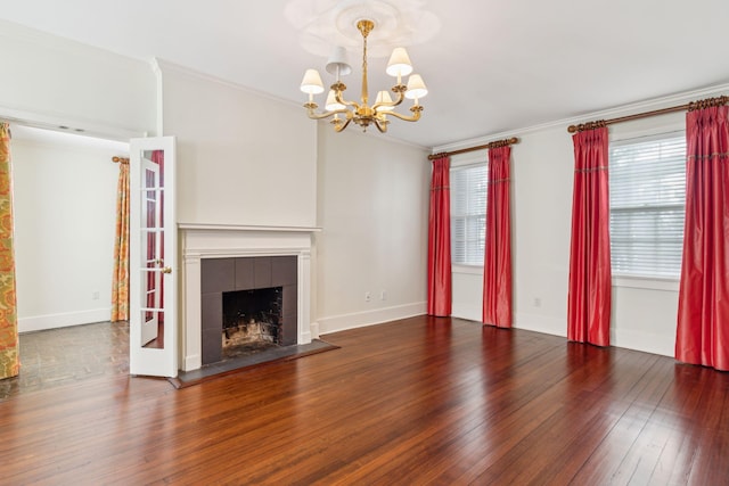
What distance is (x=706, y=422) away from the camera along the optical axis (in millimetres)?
2518

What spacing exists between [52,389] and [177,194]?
1.84 m

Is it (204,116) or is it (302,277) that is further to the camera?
(302,277)

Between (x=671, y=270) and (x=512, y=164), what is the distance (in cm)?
225

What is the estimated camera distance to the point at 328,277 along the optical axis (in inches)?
192

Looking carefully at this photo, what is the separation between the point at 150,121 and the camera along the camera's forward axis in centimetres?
347

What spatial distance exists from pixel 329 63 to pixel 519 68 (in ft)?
6.19

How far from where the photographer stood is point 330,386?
3111 millimetres

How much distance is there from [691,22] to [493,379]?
120 inches

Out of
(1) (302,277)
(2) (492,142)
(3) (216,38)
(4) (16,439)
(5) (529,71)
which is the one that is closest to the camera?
(4) (16,439)

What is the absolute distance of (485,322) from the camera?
542 centimetres

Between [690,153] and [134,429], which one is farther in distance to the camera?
[690,153]

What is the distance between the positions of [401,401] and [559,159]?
148 inches

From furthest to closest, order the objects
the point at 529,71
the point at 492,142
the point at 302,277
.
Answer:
the point at 492,142 > the point at 302,277 > the point at 529,71

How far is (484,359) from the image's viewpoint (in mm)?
3850

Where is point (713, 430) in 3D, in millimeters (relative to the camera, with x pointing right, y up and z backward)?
(2260, -1217, -2408)

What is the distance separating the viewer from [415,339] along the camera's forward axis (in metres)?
4.59

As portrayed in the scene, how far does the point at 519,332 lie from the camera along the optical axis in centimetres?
496

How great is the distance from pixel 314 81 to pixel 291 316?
2.61 meters

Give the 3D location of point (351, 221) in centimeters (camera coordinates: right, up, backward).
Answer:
(-18, 30, -512)

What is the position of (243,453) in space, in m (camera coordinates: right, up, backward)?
(-0.69, -1.20, -2.12)

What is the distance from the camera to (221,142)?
144 inches

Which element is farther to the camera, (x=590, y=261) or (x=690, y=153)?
(x=590, y=261)
